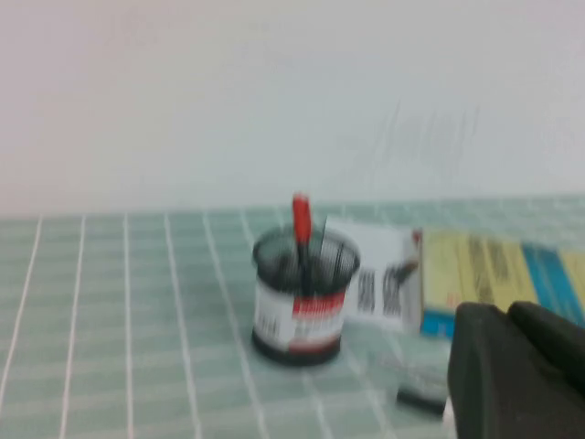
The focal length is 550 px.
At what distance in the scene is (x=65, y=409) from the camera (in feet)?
1.308

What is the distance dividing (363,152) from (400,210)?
97 millimetres

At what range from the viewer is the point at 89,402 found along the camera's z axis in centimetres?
40.5

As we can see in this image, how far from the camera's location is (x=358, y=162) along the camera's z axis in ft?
2.353

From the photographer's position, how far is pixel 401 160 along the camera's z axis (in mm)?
728

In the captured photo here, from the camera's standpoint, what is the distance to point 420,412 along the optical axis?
424 millimetres

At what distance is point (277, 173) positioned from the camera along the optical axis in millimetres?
700

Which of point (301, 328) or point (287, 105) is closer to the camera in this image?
point (301, 328)

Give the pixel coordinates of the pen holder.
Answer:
(301,297)

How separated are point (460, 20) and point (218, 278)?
0.403 meters

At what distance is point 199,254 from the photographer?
1.961 feet

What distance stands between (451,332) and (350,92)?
30.4 centimetres

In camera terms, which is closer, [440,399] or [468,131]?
[440,399]

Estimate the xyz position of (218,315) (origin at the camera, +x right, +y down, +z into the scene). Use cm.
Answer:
(-6.2, 8.1, 50.6)

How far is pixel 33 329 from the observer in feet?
1.538

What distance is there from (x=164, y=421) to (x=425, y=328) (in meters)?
0.249

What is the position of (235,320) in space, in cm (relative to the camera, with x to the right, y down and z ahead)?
(-4.7, 8.5, 50.1)

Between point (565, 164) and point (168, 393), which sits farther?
point (565, 164)
